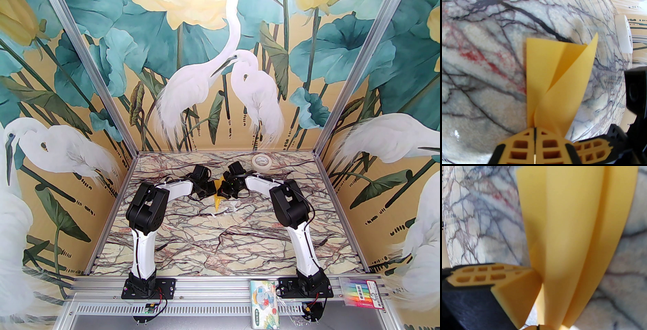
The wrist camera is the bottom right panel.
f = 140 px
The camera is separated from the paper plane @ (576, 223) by seven centimetres.
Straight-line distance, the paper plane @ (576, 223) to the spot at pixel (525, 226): four centimetres.
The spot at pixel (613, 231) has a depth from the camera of six centimetres.
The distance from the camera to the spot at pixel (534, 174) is eight centimetres.
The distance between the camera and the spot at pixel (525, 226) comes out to ten centimetres.
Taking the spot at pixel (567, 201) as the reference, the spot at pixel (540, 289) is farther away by three centimetres.
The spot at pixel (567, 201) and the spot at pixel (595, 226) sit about two centimetres from each other.
